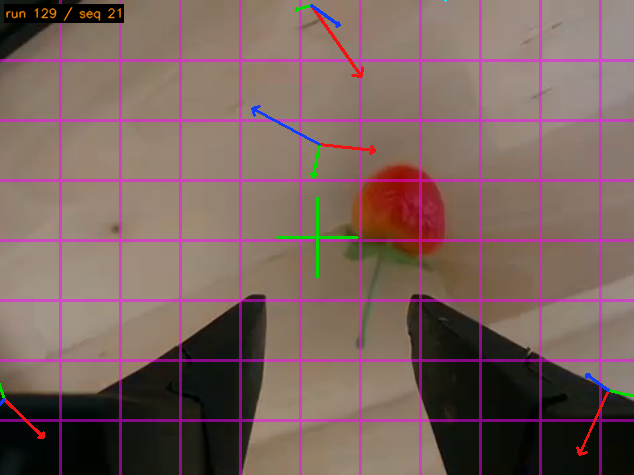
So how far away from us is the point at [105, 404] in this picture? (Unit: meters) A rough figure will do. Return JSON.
{"estimate_m": 0.04}
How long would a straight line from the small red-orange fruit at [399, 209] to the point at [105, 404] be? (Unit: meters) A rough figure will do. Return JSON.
{"estimate_m": 0.10}
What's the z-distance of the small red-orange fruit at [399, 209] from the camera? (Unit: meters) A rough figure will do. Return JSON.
{"estimate_m": 0.12}
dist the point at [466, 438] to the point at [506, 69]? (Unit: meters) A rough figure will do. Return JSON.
{"estimate_m": 0.10}
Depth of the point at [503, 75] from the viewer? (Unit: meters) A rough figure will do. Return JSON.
{"estimate_m": 0.12}
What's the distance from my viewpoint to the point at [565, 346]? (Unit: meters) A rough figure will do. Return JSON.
{"estimate_m": 0.14}
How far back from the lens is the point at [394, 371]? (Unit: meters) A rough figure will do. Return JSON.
{"estimate_m": 0.15}
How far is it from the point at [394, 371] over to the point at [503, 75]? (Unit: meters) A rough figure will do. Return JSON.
{"estimate_m": 0.10}
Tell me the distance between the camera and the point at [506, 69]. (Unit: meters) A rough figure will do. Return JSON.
{"estimate_m": 0.12}
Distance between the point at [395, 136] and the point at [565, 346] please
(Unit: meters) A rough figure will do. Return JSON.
{"estimate_m": 0.08}
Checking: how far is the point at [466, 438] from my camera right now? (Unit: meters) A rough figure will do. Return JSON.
{"estimate_m": 0.07}
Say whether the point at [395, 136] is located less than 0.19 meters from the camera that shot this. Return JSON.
{"estimate": true}
